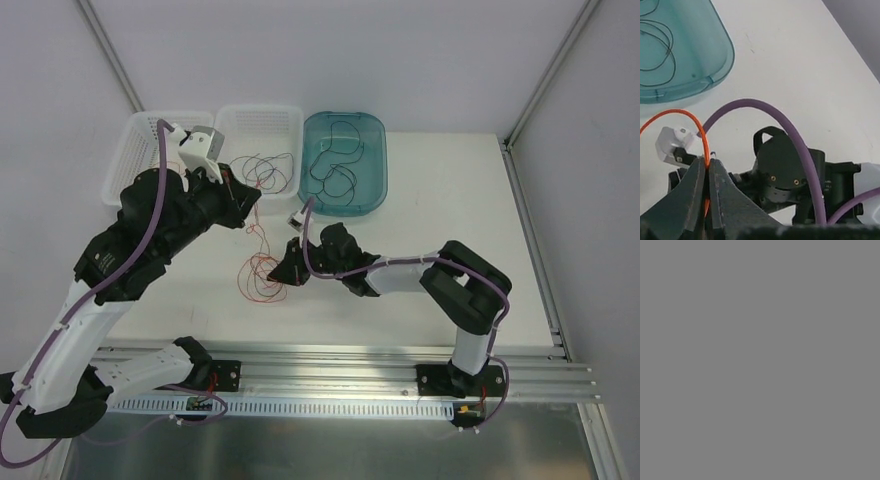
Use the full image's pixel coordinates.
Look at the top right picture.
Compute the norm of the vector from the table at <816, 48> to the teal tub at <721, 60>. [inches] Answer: 12.3 inches.
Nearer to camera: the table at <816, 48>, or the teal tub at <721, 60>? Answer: The teal tub.
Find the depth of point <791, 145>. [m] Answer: 0.330 metres.
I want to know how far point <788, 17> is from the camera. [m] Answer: 0.836 metres.
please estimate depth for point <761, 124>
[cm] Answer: 66.2 centimetres.
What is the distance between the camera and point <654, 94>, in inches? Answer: 19.7 inches.
